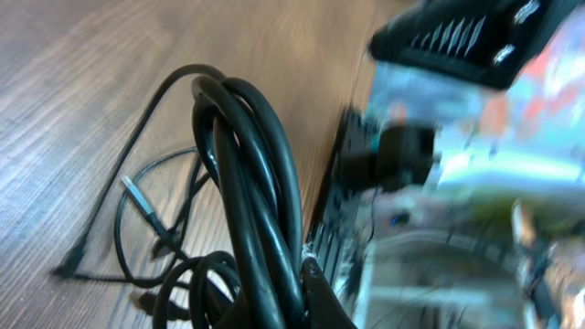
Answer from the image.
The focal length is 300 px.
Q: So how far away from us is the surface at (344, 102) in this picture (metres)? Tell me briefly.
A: From the viewpoint of this photo, the surface at (344, 102) is 0.575m away.
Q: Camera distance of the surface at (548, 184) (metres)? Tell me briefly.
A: The surface at (548, 184) lies at roughly 0.336m from the camera.
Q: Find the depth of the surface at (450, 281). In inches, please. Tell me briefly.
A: The depth of the surface at (450, 281) is 58.9in.
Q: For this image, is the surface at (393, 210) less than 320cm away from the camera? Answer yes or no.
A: Yes.
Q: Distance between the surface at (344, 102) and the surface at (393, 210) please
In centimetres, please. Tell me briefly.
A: Measured in 3D, the distance from the surface at (344, 102) to the surface at (393, 210) is 128.2cm.
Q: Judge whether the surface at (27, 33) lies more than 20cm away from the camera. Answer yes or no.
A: Yes.
